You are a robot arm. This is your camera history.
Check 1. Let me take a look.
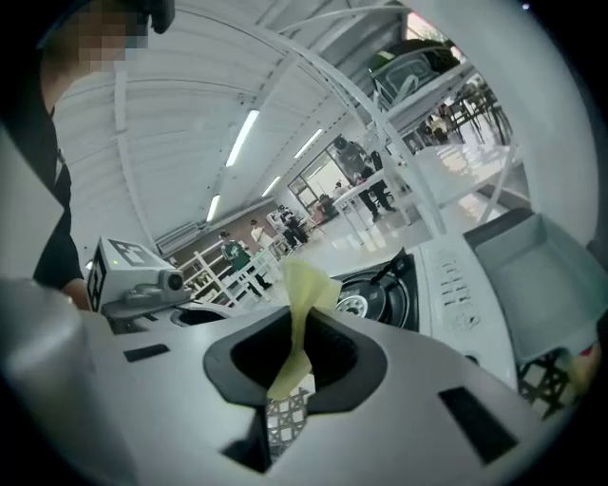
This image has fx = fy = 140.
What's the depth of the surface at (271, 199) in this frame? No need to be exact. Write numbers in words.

Sixteen feet

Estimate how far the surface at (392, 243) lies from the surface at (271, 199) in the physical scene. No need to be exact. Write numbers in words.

Thirteen feet

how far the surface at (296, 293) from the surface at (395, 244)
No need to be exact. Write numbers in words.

Six feet

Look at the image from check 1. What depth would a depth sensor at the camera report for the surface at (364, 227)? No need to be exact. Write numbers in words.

Eight feet

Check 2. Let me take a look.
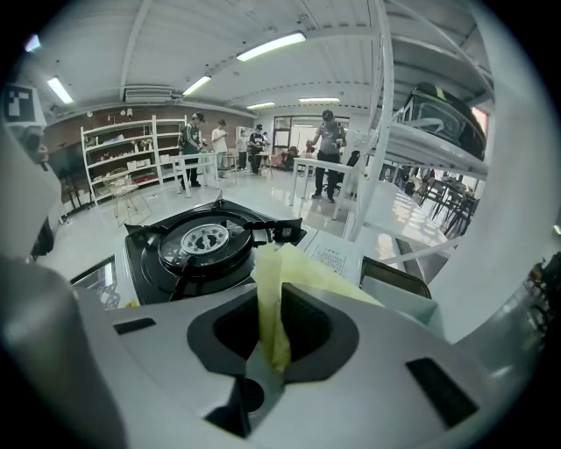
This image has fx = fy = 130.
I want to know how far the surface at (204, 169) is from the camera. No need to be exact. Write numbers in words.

Nine feet

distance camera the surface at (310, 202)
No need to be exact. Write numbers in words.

Eight feet

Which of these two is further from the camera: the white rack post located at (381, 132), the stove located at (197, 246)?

The white rack post

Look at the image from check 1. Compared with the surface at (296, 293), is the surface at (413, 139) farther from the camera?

Yes

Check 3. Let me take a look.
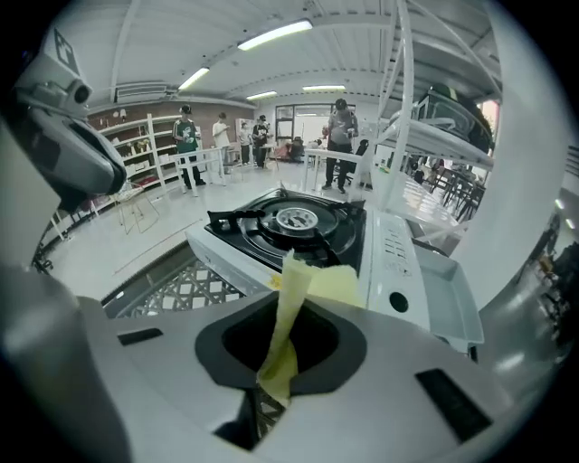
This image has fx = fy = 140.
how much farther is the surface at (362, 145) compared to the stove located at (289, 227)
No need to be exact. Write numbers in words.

Eight feet

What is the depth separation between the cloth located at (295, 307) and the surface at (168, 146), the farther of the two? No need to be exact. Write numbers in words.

Nine feet

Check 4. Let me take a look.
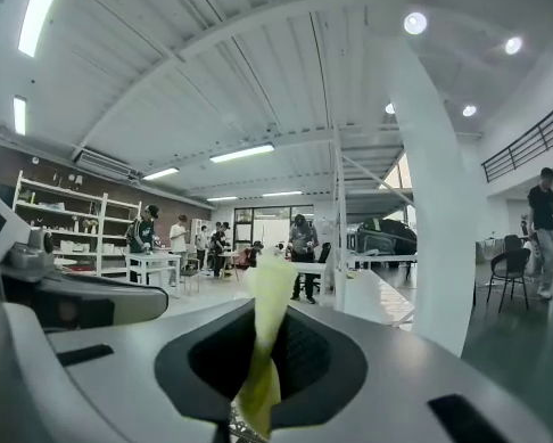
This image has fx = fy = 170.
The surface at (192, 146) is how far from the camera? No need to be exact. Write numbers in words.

Ten feet

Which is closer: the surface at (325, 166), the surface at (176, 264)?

The surface at (176, 264)

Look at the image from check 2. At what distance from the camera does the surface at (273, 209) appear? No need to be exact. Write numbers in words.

Seven feet

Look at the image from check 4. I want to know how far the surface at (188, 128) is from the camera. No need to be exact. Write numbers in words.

Eight feet

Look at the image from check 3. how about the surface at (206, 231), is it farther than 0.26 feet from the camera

Yes

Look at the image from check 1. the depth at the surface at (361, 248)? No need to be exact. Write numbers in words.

Seven feet

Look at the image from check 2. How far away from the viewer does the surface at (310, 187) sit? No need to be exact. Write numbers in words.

Eleven feet

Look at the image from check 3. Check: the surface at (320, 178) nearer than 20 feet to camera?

Yes

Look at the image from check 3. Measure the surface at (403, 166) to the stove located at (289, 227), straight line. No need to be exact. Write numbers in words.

Eight feet

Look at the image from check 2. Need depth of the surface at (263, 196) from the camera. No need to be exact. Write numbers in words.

Eight feet

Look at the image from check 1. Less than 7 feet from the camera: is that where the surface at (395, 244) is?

Yes

